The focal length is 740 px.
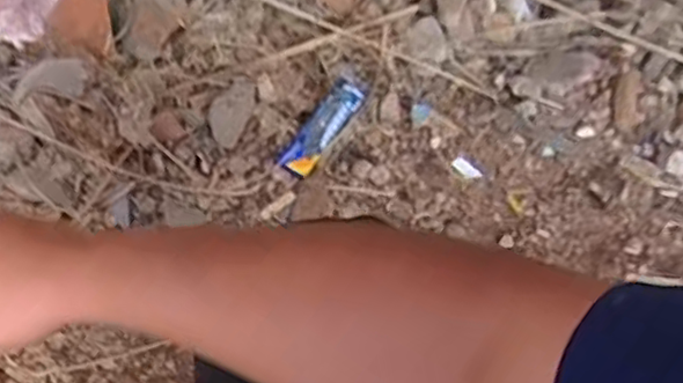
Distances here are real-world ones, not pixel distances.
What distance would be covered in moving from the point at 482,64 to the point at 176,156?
50.2 centimetres

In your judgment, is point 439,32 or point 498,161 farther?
point 439,32

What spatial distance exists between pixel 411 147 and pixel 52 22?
0.546 meters

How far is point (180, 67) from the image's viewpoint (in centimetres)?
107.8

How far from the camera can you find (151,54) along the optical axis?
1.080 m

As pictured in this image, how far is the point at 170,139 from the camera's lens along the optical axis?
1027 millimetres

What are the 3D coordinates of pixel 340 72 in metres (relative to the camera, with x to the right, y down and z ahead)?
(-0.007, -0.175, 1.147)

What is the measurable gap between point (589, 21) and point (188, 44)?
1.984 ft

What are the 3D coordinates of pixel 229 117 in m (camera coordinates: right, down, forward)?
(-0.161, -0.103, 1.050)

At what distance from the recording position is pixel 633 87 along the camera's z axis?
118.2 cm

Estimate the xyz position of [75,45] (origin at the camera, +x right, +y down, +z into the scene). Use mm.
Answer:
(-391, -213, 1070)

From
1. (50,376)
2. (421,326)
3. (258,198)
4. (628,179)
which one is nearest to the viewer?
(421,326)

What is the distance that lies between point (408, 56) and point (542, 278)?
2.818 ft

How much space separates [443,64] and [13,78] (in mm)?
639

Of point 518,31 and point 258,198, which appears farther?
point 518,31

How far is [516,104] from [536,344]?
86.2cm

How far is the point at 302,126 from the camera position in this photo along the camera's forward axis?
1080mm

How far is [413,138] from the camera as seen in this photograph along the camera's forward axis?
1107mm

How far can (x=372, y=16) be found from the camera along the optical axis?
1.210m

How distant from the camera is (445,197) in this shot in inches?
41.48

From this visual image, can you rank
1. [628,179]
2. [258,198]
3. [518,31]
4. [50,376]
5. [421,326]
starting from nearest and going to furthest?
[421,326] < [50,376] < [258,198] < [628,179] < [518,31]

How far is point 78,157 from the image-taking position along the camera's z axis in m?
0.952

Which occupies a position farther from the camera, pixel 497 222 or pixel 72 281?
pixel 497 222
